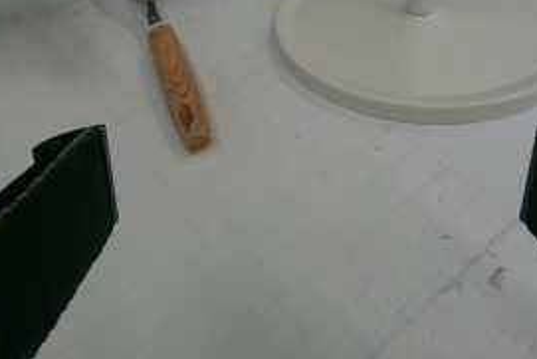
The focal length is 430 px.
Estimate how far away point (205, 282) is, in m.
0.188
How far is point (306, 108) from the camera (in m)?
0.261
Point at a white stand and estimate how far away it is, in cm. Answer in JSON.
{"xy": [456, 48], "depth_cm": 26.7}
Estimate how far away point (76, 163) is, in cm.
7.9
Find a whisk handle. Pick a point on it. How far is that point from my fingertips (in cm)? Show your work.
Where the fingertips would meet: at (304, 147), depth ≈ 11.2 cm
Whisk handle: at (179, 88), depth ≈ 26.3 cm
Forward = object depth − fingertip depth = 26.3 − 11.2 = 15.1 cm
Right of the fingertips ≈ -6.4 cm
Down from the fingertips ≈ -2.7 cm
Straight-line distance = √(forward² + right² + down²) = √(15.1² + (-6.4)² + (-2.7)²) = 16.6 cm
